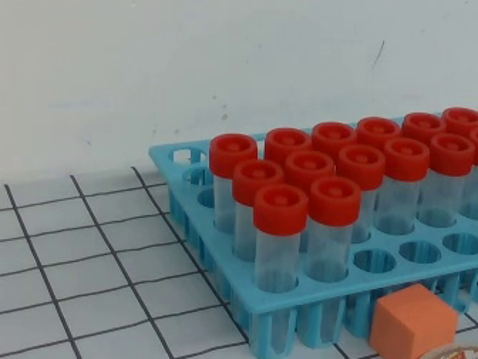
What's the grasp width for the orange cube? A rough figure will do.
47 mm.

